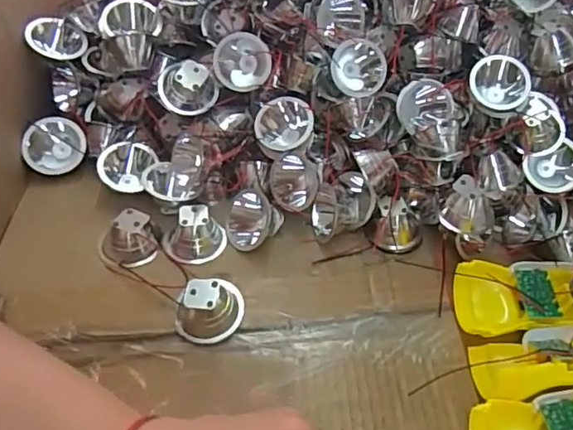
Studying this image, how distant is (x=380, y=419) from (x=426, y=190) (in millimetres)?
159

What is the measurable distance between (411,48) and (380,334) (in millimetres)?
212

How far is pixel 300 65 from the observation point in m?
0.391

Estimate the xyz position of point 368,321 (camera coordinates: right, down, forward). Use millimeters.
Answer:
(57, 70, 369)

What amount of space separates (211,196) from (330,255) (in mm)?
103

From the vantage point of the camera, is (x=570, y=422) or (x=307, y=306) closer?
(x=570, y=422)

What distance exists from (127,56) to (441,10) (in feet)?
0.778

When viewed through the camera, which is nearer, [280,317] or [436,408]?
[436,408]

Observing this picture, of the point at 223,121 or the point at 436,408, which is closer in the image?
the point at 436,408

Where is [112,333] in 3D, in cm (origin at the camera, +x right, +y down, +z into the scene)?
(-10.3, 7.0, 36.3)

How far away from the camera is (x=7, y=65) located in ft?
1.346

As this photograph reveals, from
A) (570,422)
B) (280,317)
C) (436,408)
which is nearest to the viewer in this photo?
(570,422)

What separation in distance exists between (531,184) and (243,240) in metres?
0.214

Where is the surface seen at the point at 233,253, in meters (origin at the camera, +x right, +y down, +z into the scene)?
(-0.035, 0.026, 0.402)

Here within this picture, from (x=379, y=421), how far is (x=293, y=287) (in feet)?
0.336

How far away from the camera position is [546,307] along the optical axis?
1.117ft

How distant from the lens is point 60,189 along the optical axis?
1.419 feet

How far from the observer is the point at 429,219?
1.357 feet

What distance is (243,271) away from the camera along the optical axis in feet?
1.289

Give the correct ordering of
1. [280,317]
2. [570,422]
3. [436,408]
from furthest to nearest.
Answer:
[280,317]
[436,408]
[570,422]

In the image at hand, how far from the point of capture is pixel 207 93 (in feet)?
1.386

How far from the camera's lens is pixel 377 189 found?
0.393m

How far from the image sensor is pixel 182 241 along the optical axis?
0.397 m
